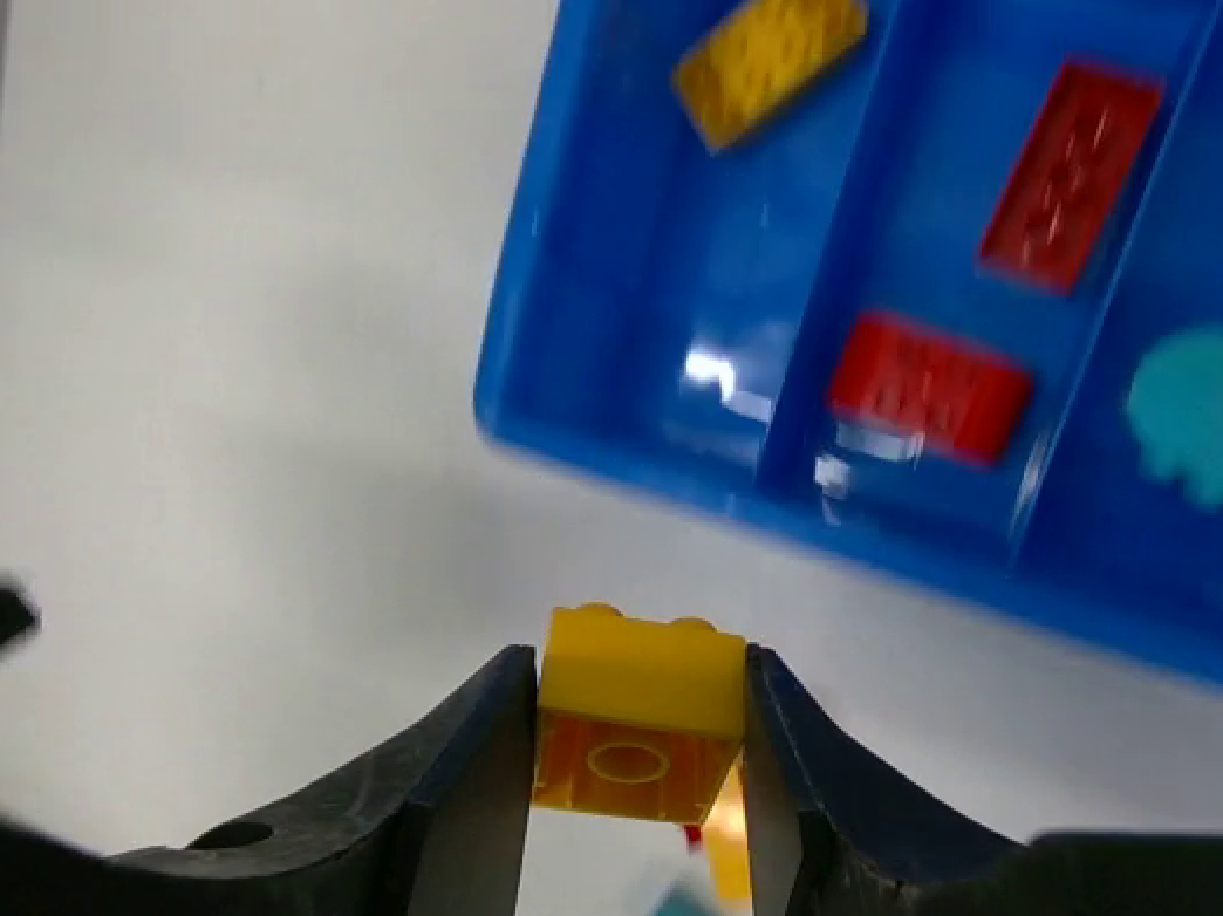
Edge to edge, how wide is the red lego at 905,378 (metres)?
0.032 m.
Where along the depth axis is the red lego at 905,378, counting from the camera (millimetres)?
290 mm.
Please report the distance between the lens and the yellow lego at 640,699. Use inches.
5.4 in.
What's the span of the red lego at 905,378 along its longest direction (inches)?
2.3 in.
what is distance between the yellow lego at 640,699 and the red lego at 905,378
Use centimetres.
18.8 cm.
